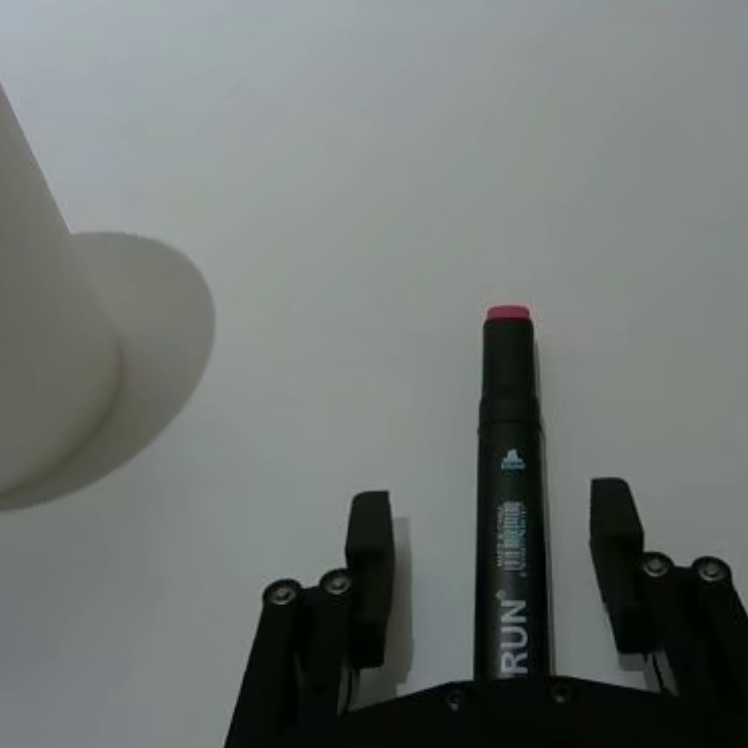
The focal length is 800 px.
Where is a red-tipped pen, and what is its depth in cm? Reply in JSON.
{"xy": [508, 478], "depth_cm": 17.6}
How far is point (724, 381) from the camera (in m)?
0.212
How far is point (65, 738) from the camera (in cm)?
17.0
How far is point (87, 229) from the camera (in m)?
0.259
